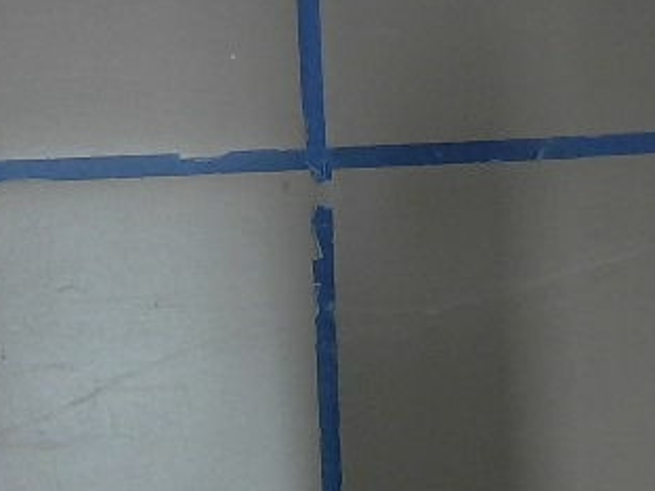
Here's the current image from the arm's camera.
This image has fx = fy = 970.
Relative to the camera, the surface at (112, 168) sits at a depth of 444mm.
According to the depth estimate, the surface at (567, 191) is 456mm from the camera.
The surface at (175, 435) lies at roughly 462mm from the camera.
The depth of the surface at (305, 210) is 451mm.
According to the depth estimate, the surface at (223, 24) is 439mm from the camera.
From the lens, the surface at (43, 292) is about 450mm away.
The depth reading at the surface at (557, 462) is 473mm.
